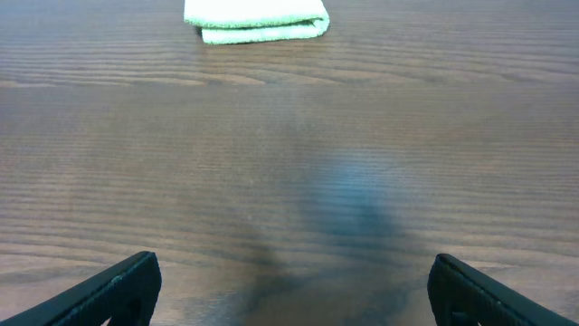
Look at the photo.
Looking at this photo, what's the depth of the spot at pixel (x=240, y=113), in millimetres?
272

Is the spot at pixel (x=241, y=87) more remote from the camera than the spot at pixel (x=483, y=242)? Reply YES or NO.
YES.

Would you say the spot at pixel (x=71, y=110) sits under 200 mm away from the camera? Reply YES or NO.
NO.

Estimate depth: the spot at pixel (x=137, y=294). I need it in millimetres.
83

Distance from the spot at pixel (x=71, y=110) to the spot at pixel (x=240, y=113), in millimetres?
165

